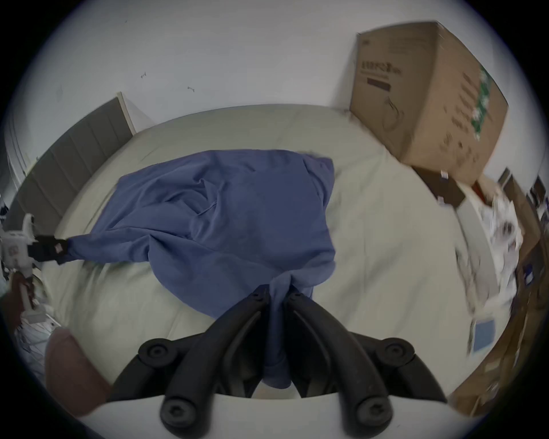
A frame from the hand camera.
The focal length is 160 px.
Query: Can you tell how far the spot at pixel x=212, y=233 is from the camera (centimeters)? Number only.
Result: 21.3
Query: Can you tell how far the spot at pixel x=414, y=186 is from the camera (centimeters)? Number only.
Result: 27.9
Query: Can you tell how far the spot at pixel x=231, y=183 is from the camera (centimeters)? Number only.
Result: 26.3
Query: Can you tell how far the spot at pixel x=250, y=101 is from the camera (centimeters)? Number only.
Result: 76.1
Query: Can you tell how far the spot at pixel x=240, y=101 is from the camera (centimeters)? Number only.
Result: 76.7
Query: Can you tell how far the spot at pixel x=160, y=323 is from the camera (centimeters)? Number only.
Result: 15.1
